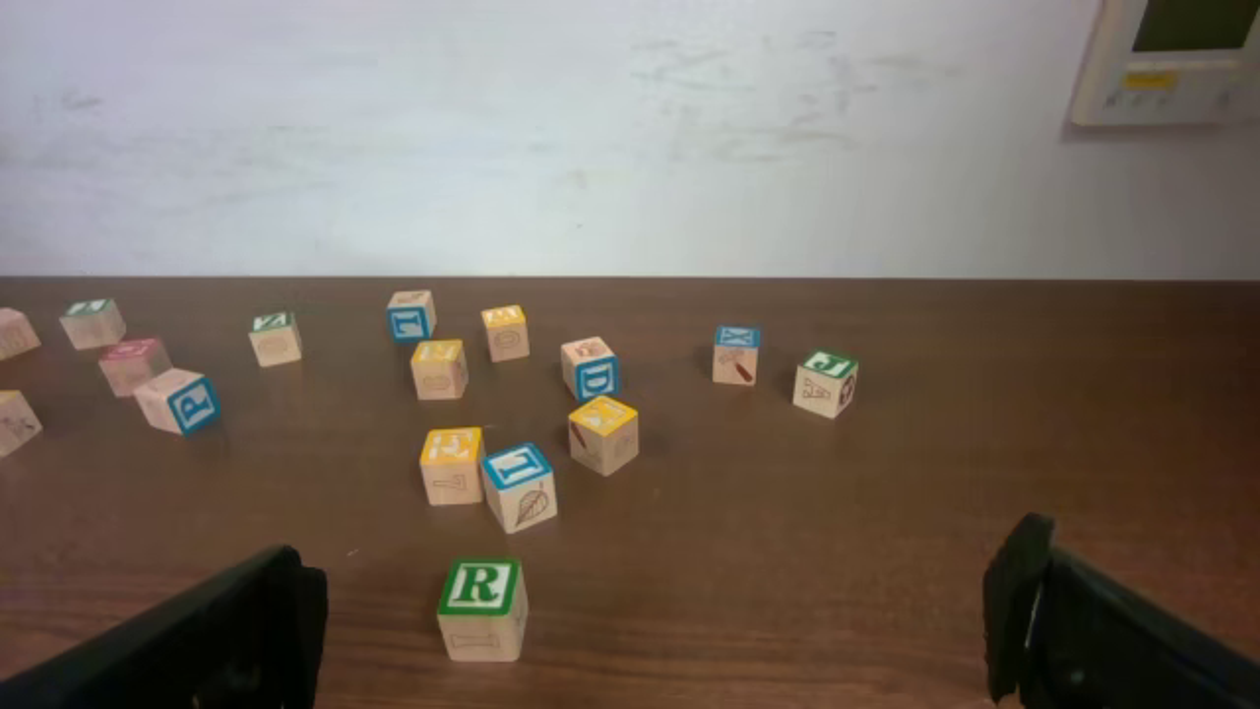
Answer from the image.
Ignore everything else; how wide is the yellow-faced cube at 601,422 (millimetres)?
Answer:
roughly 41 millimeters
